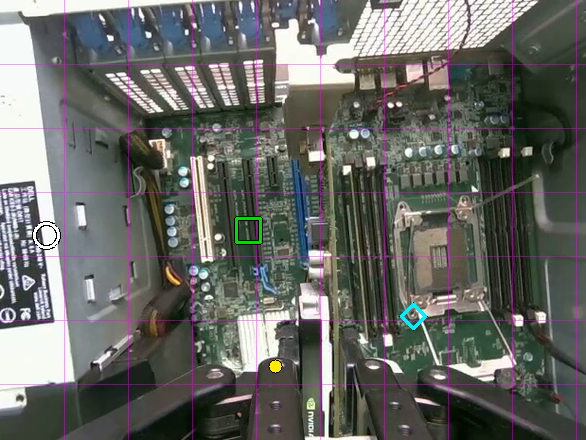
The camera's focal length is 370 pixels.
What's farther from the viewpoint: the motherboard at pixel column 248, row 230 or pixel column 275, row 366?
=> the motherboard at pixel column 248, row 230
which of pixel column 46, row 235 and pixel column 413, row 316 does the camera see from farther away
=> pixel column 413, row 316
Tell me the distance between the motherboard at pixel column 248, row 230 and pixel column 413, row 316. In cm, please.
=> 16.2cm
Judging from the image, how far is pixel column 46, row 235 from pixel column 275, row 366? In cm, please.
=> 12.7cm
